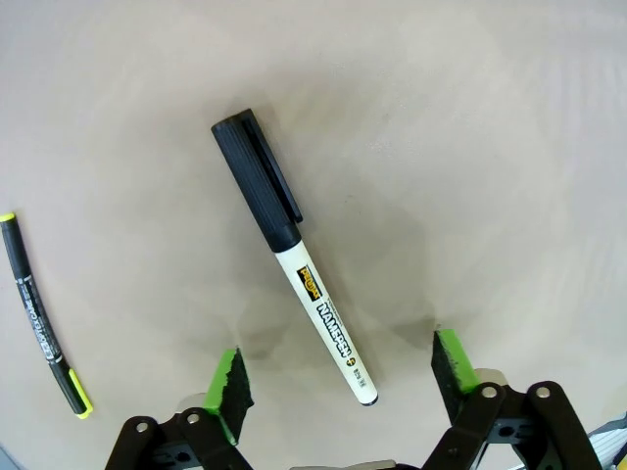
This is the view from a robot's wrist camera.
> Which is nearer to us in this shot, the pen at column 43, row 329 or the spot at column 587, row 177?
the spot at column 587, row 177
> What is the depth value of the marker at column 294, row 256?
135 millimetres
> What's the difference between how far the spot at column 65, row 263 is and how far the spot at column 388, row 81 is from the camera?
28 millimetres
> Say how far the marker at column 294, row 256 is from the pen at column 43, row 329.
151 millimetres
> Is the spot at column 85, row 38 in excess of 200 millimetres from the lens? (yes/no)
no
